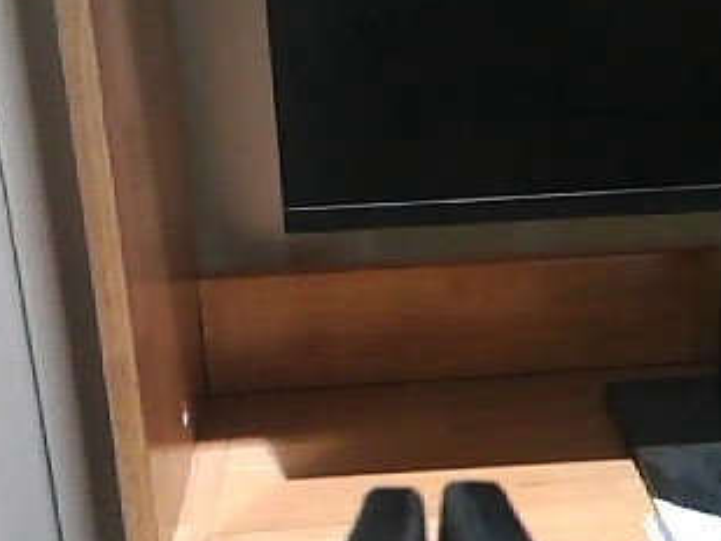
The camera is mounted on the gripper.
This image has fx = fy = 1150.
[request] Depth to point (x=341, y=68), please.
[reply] About 53.6 centimeters
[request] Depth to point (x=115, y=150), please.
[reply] About 49.9 centimeters
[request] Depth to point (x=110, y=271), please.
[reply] About 50.3 centimeters
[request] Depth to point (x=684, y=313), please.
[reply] About 73.8 centimeters
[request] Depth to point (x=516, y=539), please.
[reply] About 10.1 centimeters
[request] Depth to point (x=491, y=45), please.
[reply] About 53.3 centimeters
